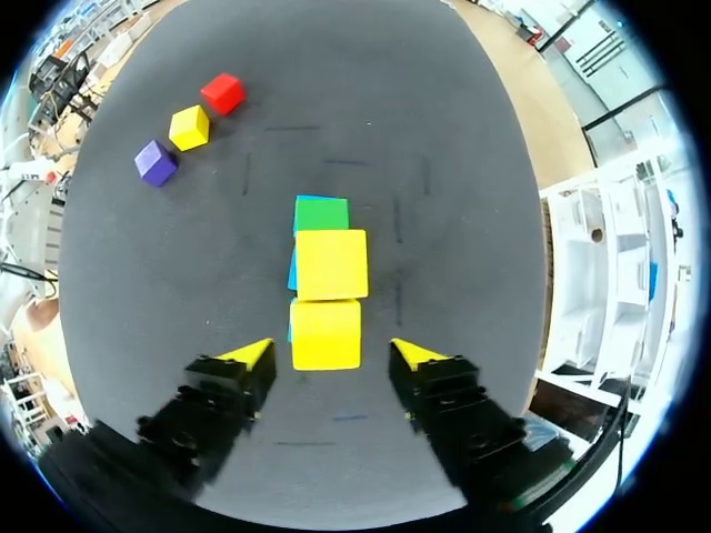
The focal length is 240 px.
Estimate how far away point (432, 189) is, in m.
0.200
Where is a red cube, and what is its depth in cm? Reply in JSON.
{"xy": [223, 93], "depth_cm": 15.9}
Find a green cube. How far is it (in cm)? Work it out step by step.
Position in the image: (317, 213)
Opposite edges: (296, 214), (348, 214)
Apparent size = 348 - 296 = 52 px
True size ~ 3.0 cm
Depth = focal length * true size / apparent size = 240 * 3.0 / 52 = 13.8 cm
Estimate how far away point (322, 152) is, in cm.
19.2
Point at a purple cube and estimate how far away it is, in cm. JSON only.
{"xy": [157, 166], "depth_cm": 15.1}
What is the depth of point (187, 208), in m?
0.177
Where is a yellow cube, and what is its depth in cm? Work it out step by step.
Position in the image: (331, 255)
Opposite edges: (297, 266), (366, 263)
Apparent size = sqrt((366 - 297)**2 + (266 - 263)**2) = 69 px
True size ~ 2.9 cm
Depth = focal length * true size / apparent size = 240 * 2.9 / 69 = 10.1 cm
